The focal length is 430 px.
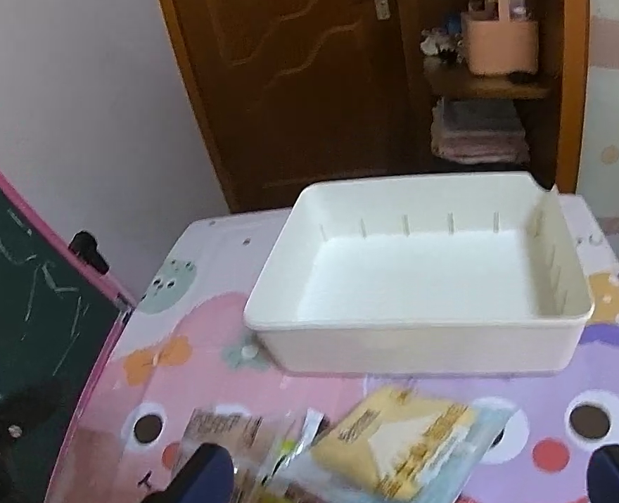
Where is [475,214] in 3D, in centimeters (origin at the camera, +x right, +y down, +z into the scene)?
(21.0, -5.1, 52.2)

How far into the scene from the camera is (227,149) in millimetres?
1812

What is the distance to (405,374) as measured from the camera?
393mm

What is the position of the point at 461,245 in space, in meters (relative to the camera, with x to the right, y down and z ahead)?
(0.192, -0.010, 0.525)

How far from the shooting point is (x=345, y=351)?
0.383 metres

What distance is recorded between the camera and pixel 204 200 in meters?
1.777

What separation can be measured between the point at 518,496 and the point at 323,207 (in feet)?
1.372

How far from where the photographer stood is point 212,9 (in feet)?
4.703

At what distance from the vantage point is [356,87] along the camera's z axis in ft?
5.010

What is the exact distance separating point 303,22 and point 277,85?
0.270 meters

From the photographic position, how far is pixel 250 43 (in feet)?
4.919

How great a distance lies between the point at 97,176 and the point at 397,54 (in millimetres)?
1065

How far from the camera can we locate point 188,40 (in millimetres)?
1524

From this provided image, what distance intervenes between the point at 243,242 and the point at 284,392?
0.990 ft

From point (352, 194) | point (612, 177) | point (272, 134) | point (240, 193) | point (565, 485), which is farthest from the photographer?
point (240, 193)

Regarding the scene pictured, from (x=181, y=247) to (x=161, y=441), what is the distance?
0.370 meters

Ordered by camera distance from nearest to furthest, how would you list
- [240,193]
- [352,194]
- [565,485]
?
[565,485]
[352,194]
[240,193]

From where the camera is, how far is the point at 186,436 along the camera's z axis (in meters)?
0.364

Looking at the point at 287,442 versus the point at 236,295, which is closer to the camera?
the point at 287,442

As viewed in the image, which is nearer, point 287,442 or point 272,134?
point 287,442

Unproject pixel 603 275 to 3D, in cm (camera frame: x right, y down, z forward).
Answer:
(34.1, 1.8, 42.0)

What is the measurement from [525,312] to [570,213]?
21.3 centimetres

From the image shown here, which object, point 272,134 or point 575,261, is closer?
point 575,261
